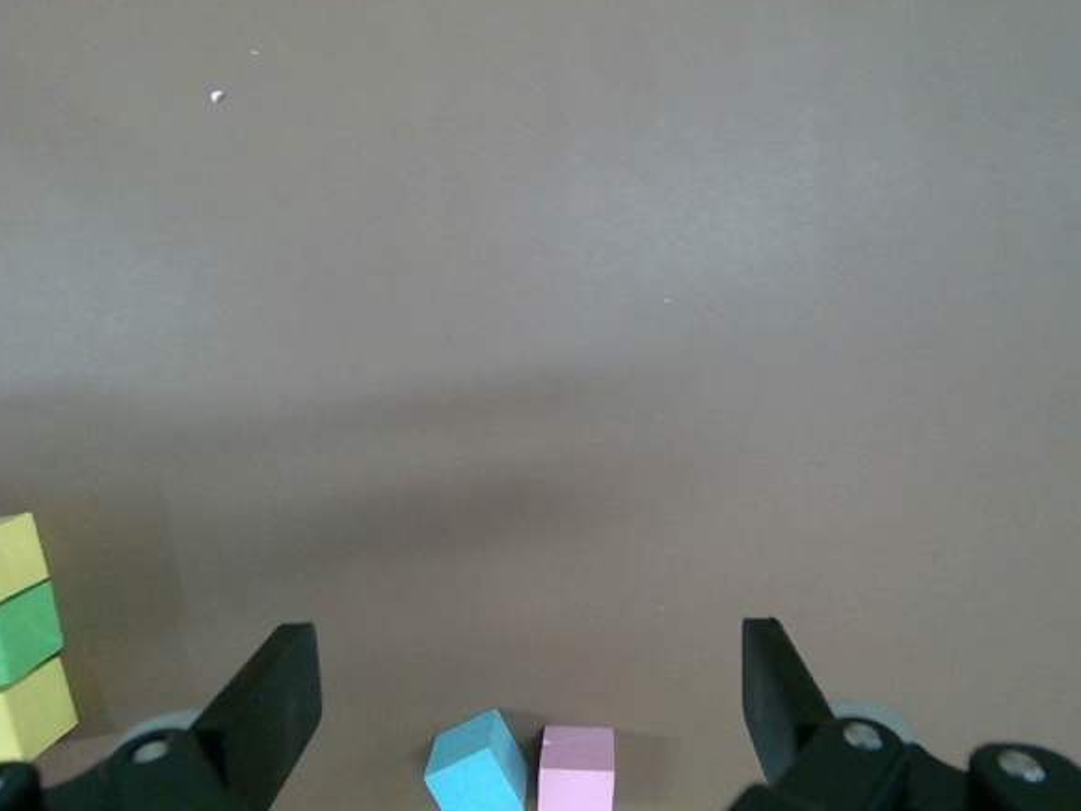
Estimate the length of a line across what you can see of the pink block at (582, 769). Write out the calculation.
True size ≈ 5.8 cm
Endpoints: (541, 767), (613, 771)
Size in pixels = √((613 − 541)² + (771 − 767)²) = 72 px
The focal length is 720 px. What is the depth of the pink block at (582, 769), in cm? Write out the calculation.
Distance from the camera = focal length × true size / size in pixels = 720 × 5.8 / 72 = 58.0 cm
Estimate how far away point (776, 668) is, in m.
0.12
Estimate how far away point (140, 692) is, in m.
0.63
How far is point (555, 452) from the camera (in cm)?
59.2
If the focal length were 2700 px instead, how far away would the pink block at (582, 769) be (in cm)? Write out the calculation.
Distance from the camera = focal length × true size / size in pixels = 2700 × 5.8 / 72 = 217.5 cm
